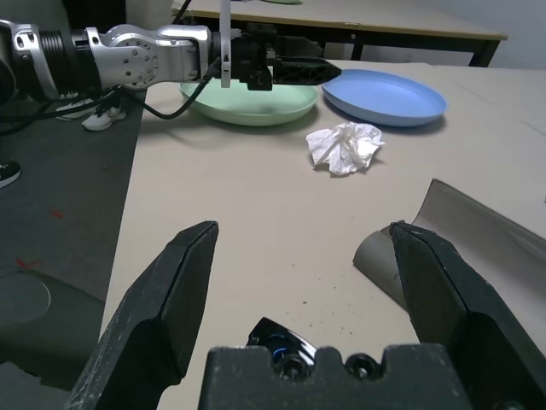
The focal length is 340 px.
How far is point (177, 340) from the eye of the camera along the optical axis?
0.277 feet

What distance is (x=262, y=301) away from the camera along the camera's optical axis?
0.212 metres

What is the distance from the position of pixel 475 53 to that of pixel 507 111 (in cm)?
83.4

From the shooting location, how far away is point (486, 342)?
0.242 feet

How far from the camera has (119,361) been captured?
0.218 feet

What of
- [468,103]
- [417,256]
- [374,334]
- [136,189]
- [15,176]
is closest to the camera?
[417,256]

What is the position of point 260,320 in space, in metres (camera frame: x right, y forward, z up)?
(-0.004, 0.191, -0.066)

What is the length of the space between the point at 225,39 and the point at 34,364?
38.7 cm

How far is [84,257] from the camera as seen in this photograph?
1.082m

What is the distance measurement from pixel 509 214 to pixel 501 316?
31.2 cm

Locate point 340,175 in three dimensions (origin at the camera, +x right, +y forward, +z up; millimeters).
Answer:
(74, 342, 29)

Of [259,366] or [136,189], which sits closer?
[259,366]

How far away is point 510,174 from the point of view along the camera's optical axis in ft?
1.278

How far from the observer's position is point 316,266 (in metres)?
0.241

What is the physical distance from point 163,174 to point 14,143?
1.645 meters

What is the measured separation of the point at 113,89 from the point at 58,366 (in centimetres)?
29.8

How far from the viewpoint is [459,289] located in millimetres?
81

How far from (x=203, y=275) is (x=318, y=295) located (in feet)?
0.431

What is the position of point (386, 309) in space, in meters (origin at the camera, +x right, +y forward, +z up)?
(0.078, 0.220, -0.069)

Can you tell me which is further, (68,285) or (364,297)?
(68,285)

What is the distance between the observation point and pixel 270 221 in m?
0.272

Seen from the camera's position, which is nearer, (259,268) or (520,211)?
(259,268)

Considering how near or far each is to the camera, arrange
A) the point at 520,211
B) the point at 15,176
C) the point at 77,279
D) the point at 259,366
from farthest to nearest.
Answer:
the point at 15,176
the point at 77,279
the point at 520,211
the point at 259,366
